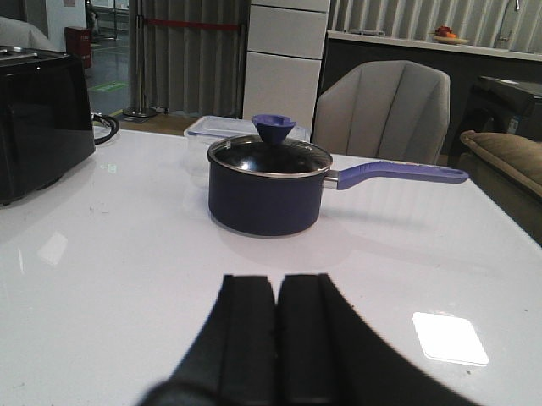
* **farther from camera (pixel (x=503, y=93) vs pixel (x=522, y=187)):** pixel (x=503, y=93)
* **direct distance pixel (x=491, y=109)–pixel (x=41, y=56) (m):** 1.95
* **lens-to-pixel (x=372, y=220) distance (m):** 0.63
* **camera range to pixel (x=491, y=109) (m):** 1.98
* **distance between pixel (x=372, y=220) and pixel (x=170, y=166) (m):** 0.36
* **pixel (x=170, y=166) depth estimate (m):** 0.75
